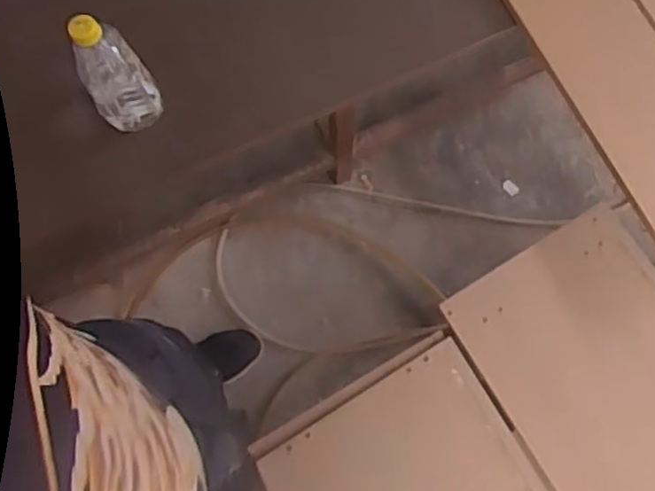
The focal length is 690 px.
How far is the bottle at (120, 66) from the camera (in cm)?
81.9
